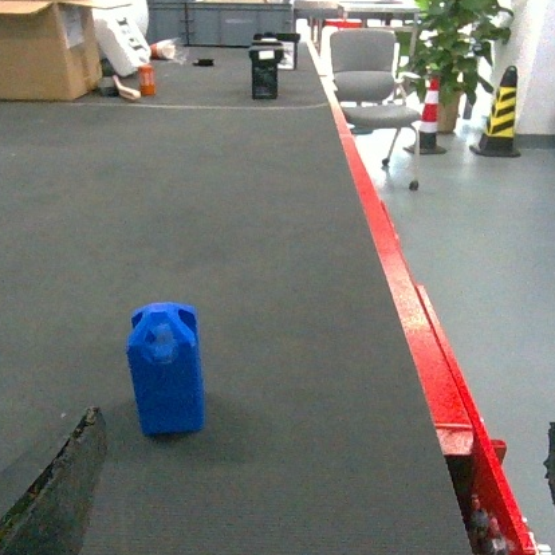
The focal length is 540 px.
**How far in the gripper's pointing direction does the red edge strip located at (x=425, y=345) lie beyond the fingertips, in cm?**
Around 34.4 cm.

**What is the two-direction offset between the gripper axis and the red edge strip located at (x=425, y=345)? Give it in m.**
Right by 0.129 m / down by 0.219 m.

